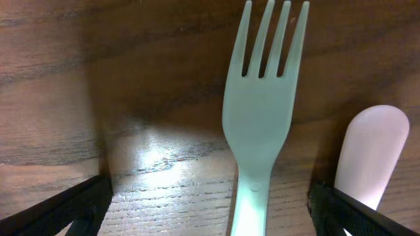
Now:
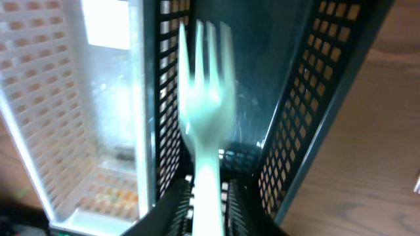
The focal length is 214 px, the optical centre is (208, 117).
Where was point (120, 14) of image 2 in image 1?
out of view
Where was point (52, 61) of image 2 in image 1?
out of view
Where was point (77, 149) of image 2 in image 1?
out of view
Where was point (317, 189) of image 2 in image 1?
out of view
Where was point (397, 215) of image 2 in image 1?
out of view
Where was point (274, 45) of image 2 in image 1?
out of view
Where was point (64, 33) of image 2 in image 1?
out of view
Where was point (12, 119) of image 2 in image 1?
out of view
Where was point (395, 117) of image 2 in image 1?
out of view
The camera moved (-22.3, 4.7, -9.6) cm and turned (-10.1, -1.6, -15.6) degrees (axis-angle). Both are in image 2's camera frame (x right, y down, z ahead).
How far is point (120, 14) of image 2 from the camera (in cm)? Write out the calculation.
In image 1: out of view, so can't triangulate
Estimated depth: about 20.3 cm
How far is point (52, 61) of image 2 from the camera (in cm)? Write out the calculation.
In image 1: out of view, so can't triangulate
Estimated depth: about 20.6 cm
